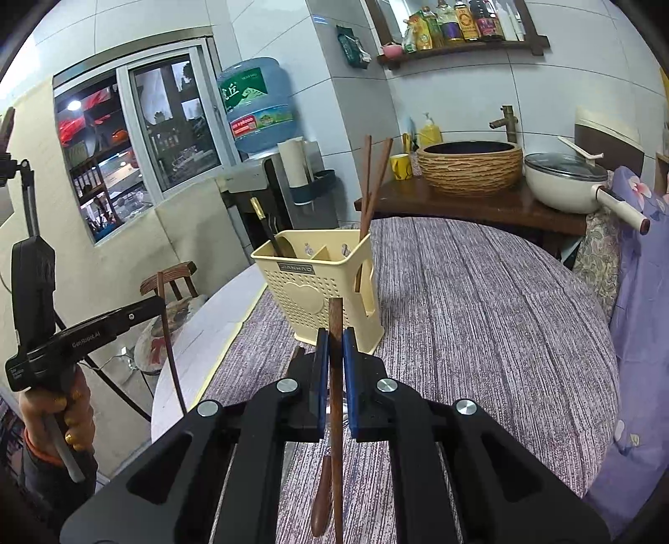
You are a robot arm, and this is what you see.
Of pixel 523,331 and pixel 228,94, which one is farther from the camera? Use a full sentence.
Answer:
In terms of distance to the camera, between pixel 228,94 and pixel 523,331 the larger belongs to pixel 228,94.
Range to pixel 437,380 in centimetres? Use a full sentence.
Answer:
The distance from the camera to pixel 437,380 comes out to 26.6cm.
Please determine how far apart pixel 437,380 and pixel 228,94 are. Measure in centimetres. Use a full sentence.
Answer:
The 3D distance between pixel 437,380 and pixel 228,94 comes to 105.2cm.
